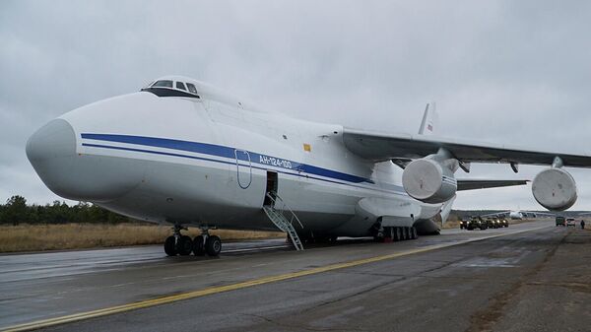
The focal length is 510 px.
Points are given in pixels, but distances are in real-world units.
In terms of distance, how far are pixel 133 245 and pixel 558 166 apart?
57.6 feet

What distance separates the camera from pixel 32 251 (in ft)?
63.7

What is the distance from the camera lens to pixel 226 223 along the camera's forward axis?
14.8m

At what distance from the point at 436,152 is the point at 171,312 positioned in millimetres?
15450

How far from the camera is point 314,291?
6.98 meters

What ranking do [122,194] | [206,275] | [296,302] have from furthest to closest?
1. [122,194]
2. [206,275]
3. [296,302]

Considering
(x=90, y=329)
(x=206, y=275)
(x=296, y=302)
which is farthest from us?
(x=206, y=275)

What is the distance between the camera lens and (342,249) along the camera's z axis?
16.0 m

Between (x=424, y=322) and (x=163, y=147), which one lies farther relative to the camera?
(x=163, y=147)

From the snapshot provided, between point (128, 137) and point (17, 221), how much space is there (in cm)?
5840

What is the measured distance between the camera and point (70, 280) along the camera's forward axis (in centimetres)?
883

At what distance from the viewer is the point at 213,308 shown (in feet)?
18.8

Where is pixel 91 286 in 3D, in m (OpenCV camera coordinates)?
(-3.18, 1.87, 7.92)

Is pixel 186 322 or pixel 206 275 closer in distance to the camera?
pixel 186 322

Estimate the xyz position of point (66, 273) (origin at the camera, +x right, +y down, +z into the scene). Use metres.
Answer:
(-4.62, 2.17, 10.27)

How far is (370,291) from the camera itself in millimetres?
6930

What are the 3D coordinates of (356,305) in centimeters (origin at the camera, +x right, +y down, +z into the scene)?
(70, 161, 585)

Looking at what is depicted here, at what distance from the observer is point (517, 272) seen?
30.5ft

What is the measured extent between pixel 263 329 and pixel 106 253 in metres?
14.0

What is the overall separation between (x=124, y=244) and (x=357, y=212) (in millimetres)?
11152

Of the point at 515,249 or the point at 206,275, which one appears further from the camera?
the point at 515,249

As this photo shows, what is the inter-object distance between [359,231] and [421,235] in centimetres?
946

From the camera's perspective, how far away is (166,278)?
28.5 ft
